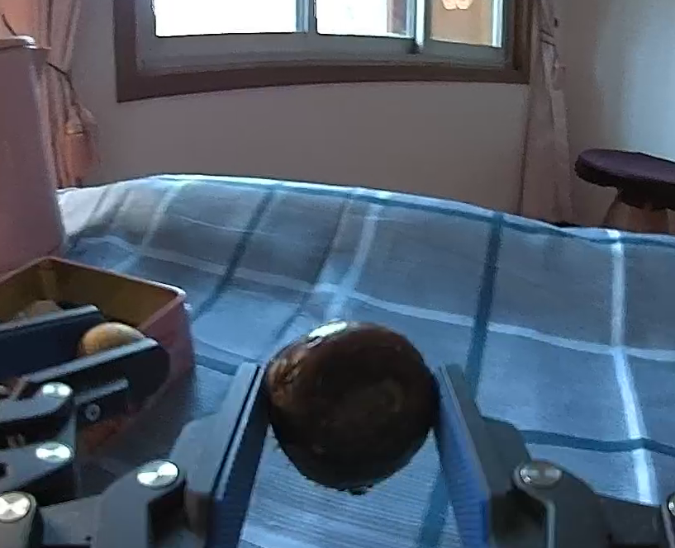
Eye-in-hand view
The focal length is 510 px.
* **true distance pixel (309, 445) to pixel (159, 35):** 135.1 cm
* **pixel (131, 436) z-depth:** 25.5 cm
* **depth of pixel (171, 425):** 26.5 cm
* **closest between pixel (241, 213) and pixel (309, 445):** Pixel (309, 445)
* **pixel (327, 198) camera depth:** 45.6 cm
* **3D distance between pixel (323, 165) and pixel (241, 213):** 118.2 cm
